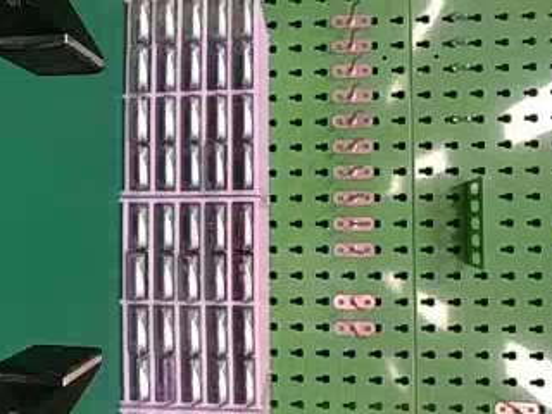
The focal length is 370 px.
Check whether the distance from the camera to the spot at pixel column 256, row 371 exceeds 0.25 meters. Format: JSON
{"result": true}
